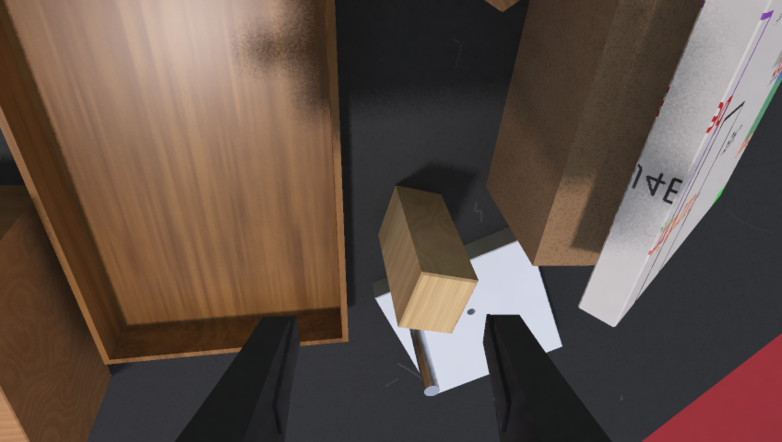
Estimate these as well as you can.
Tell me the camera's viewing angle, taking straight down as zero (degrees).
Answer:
35
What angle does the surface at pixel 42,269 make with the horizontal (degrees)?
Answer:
90
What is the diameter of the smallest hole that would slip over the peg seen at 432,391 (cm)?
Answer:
0.7
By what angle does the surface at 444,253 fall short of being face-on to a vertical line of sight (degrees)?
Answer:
90
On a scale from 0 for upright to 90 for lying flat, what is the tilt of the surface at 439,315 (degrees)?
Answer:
90
